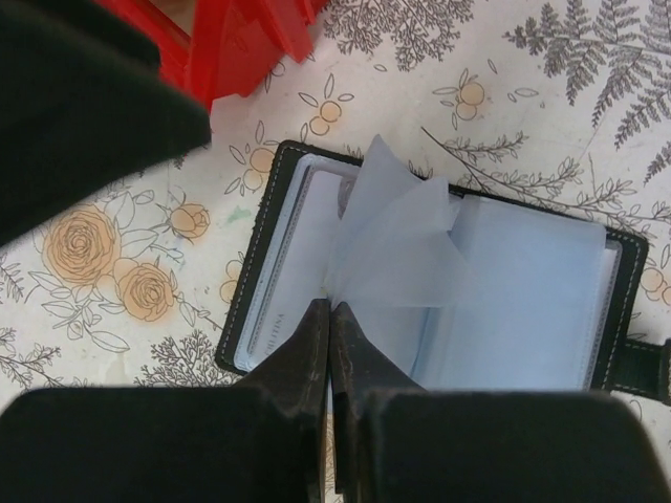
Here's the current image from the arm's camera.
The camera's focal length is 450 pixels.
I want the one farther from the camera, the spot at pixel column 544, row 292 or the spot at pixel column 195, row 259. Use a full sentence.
From the camera's viewpoint, the farther of the spot at pixel column 544, row 292 and the spot at pixel column 195, row 259 is the spot at pixel column 195, row 259.
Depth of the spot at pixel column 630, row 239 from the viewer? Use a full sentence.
The camera's distance to the spot at pixel column 630, row 239 comes out to 18.2 cm.
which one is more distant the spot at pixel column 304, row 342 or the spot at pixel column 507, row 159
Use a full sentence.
Between the spot at pixel column 507, row 159 and the spot at pixel column 304, row 342, the one that lies farther from the camera is the spot at pixel column 507, row 159.
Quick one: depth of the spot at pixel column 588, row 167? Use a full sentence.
The depth at the spot at pixel column 588, row 167 is 18.6 cm.
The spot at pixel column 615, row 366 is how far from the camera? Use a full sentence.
The camera sees the spot at pixel column 615, row 366 at a depth of 17.8 cm.
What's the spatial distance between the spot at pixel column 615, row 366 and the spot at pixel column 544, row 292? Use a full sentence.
The estimated distance from the spot at pixel column 544, row 292 to the spot at pixel column 615, row 366 is 4.4 cm.
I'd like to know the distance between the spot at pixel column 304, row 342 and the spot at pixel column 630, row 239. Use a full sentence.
Measured in 3D, the distance from the spot at pixel column 304, row 342 to the spot at pixel column 630, row 239 is 15.1 cm.
